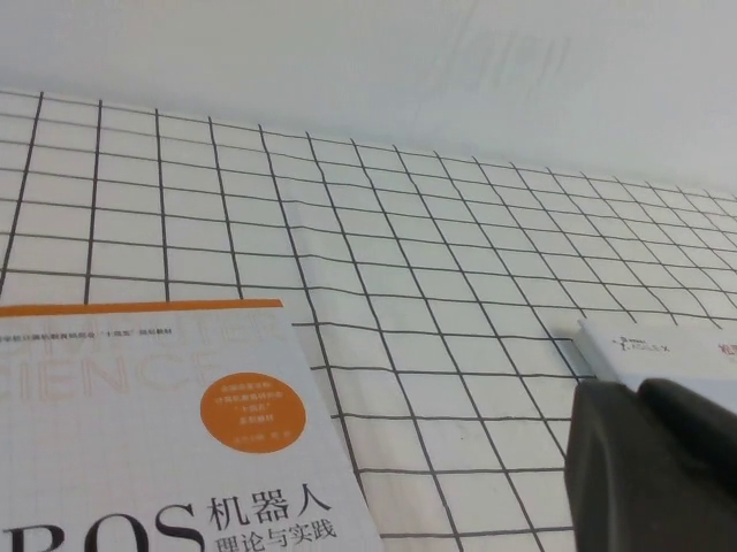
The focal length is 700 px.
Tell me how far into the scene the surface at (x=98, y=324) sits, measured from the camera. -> 36.0 centimetres
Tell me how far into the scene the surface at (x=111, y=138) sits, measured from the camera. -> 60.5 centimetres
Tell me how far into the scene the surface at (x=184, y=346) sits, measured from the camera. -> 36.4 centimetres
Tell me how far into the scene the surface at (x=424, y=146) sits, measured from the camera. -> 76.3 centimetres
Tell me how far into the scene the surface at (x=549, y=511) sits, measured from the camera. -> 40.1 centimetres
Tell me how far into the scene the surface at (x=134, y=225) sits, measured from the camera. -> 51.3 centimetres
